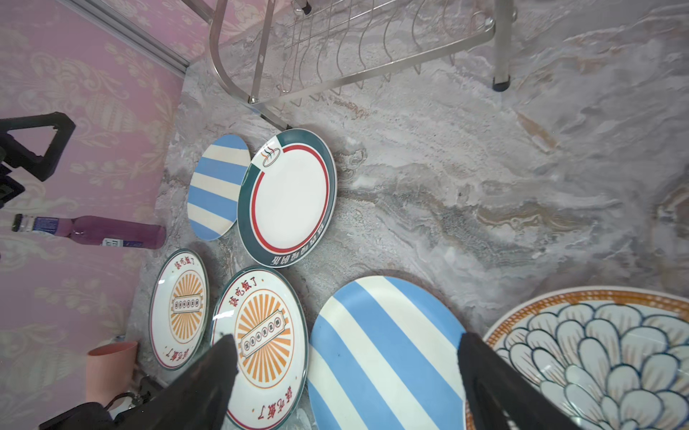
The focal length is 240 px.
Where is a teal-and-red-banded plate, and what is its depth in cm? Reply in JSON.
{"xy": [288, 191], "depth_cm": 39.5}
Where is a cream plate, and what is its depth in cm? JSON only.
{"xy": [178, 312], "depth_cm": 47.8}
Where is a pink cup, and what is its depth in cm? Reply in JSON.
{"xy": [111, 359], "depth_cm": 48.2}
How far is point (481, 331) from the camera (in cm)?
23.0
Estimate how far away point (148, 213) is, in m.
0.68
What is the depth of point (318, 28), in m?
0.43
